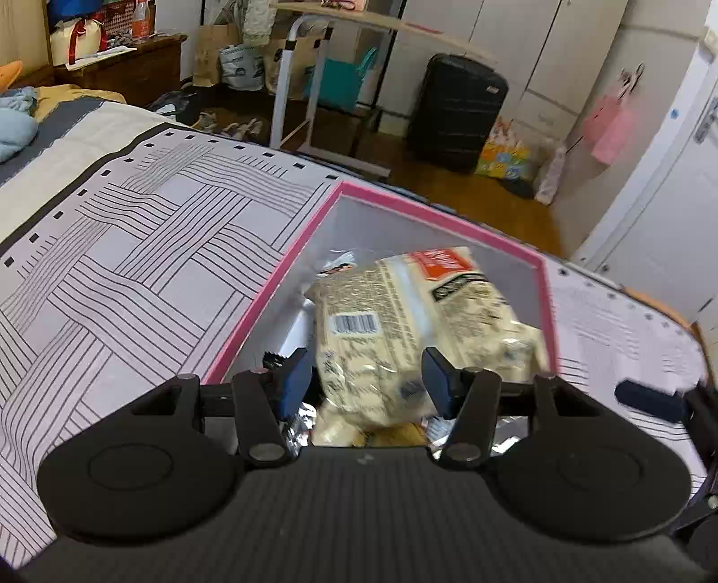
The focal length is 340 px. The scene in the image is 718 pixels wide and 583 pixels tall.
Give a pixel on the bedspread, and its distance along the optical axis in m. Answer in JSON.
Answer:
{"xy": [135, 251], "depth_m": 0.308}

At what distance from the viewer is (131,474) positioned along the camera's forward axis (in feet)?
0.143

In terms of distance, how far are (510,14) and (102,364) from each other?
1.786 meters

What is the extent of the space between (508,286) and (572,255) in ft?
4.007

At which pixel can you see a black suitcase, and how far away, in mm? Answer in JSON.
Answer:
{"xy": [458, 112], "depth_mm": 1301}

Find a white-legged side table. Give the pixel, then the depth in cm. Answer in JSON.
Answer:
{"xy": [314, 90], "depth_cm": 109.4}

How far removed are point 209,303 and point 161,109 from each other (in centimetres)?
90.3

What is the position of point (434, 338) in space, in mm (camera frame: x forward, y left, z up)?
(179, -39, -33)

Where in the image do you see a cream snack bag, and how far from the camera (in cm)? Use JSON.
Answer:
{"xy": [391, 314], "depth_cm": 20.3}

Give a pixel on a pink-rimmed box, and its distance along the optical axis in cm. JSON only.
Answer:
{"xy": [278, 269], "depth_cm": 21.5}

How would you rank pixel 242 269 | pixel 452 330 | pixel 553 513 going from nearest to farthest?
pixel 553 513
pixel 452 330
pixel 242 269

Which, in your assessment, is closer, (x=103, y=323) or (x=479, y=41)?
(x=103, y=323)

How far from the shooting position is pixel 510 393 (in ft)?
0.303

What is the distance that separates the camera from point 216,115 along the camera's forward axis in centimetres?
133.9

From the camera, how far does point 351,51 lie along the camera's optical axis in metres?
1.399

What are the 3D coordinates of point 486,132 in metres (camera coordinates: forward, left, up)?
(1.351, -0.561, 0.667)

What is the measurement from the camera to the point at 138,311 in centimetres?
26.3

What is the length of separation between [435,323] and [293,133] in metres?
1.080

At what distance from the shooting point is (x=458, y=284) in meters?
0.203

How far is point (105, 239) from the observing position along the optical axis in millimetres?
309

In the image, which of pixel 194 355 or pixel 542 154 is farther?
pixel 542 154

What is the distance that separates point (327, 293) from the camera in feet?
0.777
